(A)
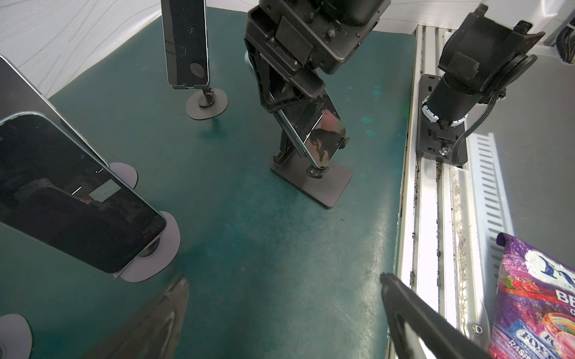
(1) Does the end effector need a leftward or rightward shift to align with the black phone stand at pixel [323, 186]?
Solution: To center on the black phone stand at pixel [323, 186], the arm must translate right.
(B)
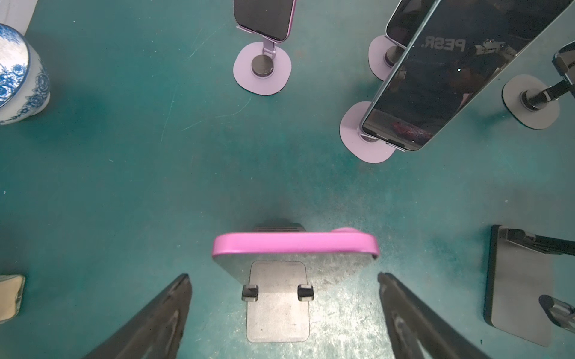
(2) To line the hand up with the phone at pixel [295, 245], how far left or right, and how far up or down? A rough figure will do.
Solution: For the TCP to aim directly at the phone at pixel [295, 245], the required in-plane correction is 0.00 m right and 0.03 m up.
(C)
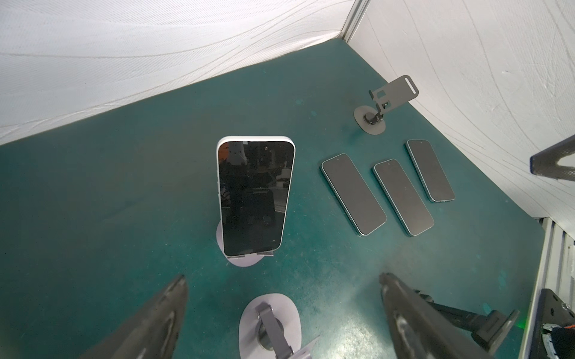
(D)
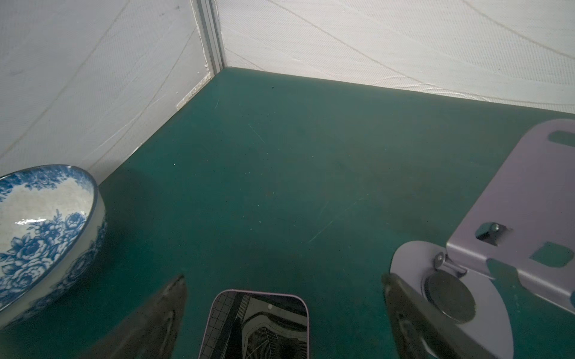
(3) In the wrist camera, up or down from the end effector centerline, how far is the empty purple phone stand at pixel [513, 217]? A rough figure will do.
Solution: In the gripper's frame, the empty purple phone stand at pixel [513, 217] sits relative to its pointing line, up or down, at 0.02 m up.
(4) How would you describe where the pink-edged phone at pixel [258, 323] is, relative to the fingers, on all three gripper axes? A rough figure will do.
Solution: Seen from the gripper's frame, the fingertips reach the pink-edged phone at pixel [258, 323] by moving 0.02 m left, 0.07 m down and 0.02 m forward.
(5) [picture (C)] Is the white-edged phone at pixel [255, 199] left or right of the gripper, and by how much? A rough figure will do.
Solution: Centering the tool tip on the white-edged phone at pixel [255, 199] calls for a sideways translation of 0.03 m left.
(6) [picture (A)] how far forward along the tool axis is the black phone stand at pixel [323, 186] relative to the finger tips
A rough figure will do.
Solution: The approach depth from the fingertips to the black phone stand at pixel [323, 186] is about 0.19 m.
